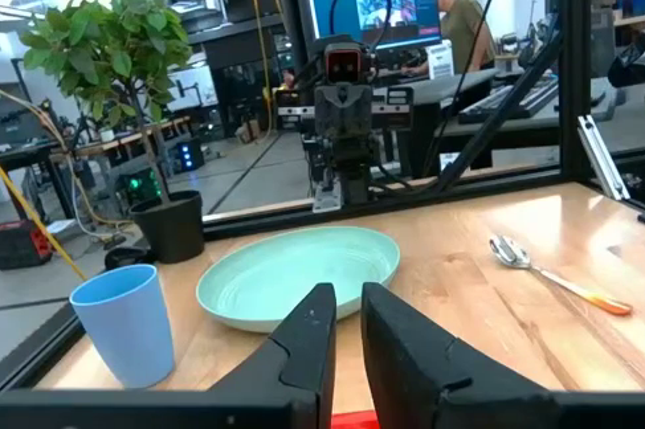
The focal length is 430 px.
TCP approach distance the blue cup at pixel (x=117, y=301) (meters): 0.225
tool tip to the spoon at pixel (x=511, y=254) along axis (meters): 0.354
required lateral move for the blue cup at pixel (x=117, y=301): left
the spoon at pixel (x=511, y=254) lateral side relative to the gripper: right
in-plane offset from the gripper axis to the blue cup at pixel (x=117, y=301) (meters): left 0.174, down 0.124
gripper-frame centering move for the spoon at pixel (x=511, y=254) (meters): right 0.221, down 0.136
